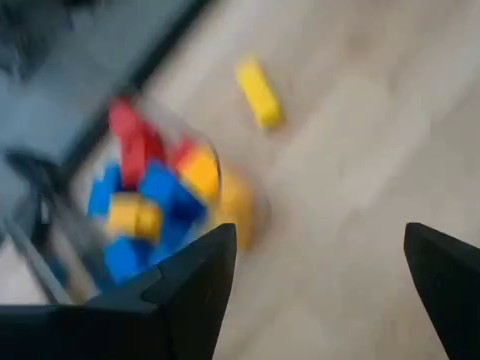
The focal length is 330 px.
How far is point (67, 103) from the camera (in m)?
0.448
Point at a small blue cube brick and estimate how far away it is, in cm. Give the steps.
Pixel: (128, 253)
Opposite edges: (107, 267), (148, 244)
Span in pixels = √((148 - 107)² + (267 - 244)²) = 47 px
Real span ≈ 4.2 cm
Distance from the camera = focal length · real span / span in pixels = 330 · 4.2 / 47 = 29.5 cm
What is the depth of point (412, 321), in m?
0.240
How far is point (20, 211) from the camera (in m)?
0.382
